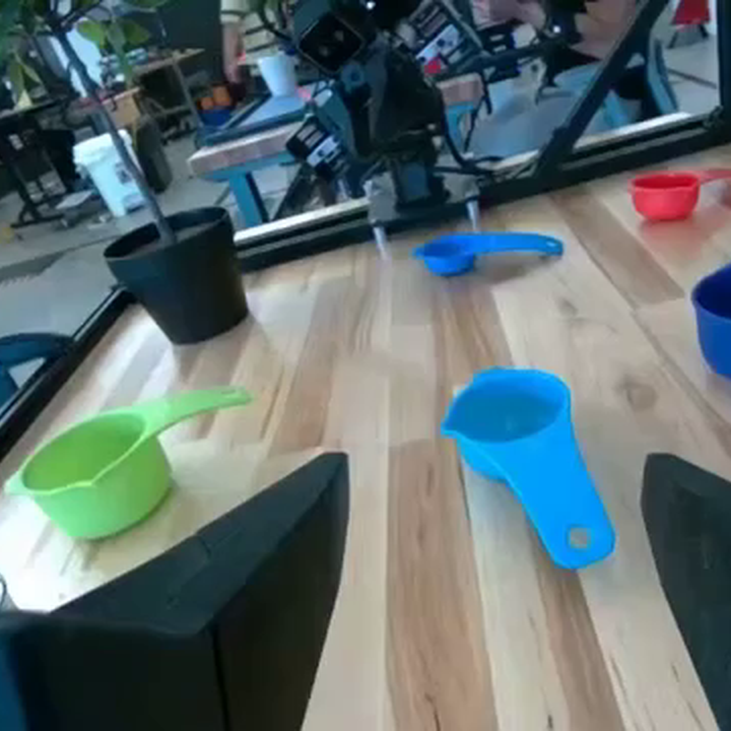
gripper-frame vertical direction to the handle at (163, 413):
down
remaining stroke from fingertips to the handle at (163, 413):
27.7 cm
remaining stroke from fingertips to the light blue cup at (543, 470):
17.6 cm
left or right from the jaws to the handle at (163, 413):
left
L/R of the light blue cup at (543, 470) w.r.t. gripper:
right
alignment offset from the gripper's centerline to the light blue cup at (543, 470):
right by 3.5 cm, then down by 9.2 cm
